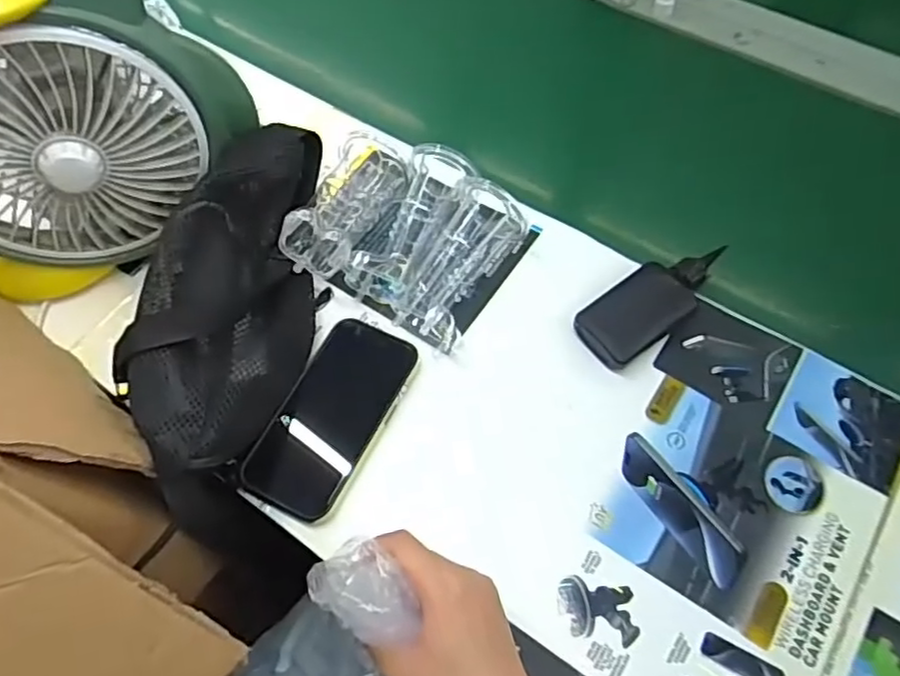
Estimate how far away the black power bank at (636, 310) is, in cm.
52.6
